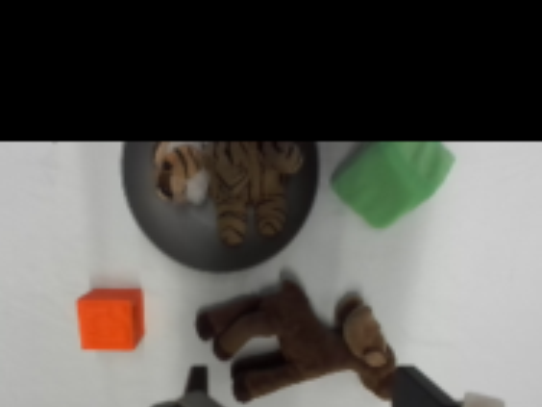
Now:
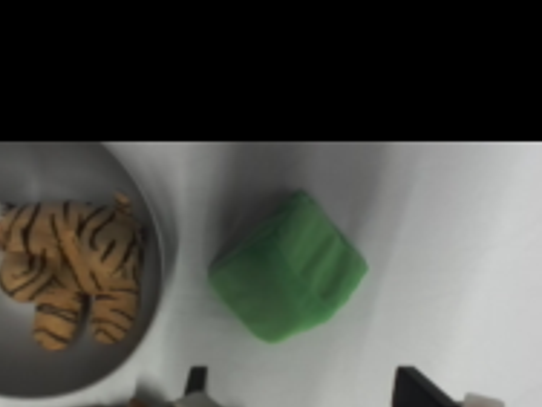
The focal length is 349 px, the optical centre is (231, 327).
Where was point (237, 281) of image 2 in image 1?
[359, 178]
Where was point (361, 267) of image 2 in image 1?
[450, 156]
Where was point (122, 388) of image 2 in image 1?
[270, 278]
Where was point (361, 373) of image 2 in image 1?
[453, 249]
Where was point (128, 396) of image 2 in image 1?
[273, 287]
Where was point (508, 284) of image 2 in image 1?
out of view
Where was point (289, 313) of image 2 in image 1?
[402, 193]
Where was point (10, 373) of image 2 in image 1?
[209, 261]
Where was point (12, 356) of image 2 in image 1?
[205, 252]
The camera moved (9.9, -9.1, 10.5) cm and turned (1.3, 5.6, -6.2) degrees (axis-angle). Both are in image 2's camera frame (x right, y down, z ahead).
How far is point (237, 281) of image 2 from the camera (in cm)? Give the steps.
Same point in image 1: (359, 178)
Lens distortion: small
Corrected for the turn = (359, 178) rotated by (-1.3, -5.6, 6.2) degrees = (335, 204)
Parallax in x = 335 - 237 = 98 px
Pixels from centre = 335 - 231 = 104 px
Depth = (focal length * move right - pixels from centre * move ahead) / parallax = (349 * 9.9 - 104 * 10.5) / 98 = (3455.1 - 1092) / 98 = 2363.1 / 98 = 24.1 cm
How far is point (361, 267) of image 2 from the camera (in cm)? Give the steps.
Same point in image 1: (450, 156)
Lens distortion: small
Corrected for the turn = (450, 156) rotated by (-1.3, -5.6, 6.2) degrees = (419, 196)
Parallax in y = 196 - 267 = -71 px
Pixels from centre = 196 - 327 = -131 px
Depth = (focal length * move down - pixels from centre * move ahead) / parallax = (349 * (-9.1) - (-131) * 10.5) / (-71) = (-3175.9 - (-1375.5)) / (-71) = -1800.4 / (-71) = 25.4 cm
